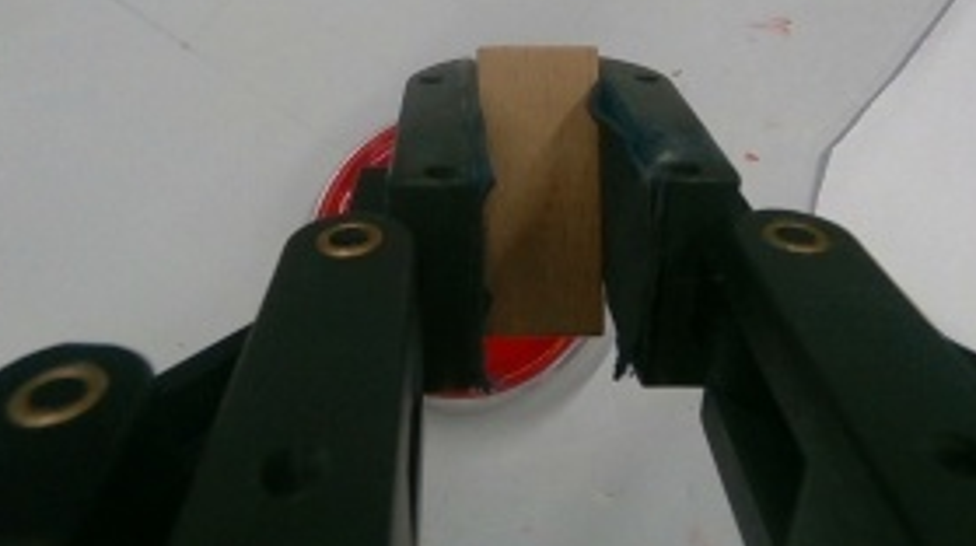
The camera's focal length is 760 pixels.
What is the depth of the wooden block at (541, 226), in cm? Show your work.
True size ≈ 3.8 cm
Opposite edges: (536, 46), (544, 333)
Apparent size = sqrt((544 - 536)^2 + (333 - 46)^2) = 287 px
Distance from the camera = focal length * true size / apparent size = 760 * 3.8 / 287 = 10.1 cm
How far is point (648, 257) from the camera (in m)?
0.084
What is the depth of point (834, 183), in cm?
20.6
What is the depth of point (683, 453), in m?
0.186
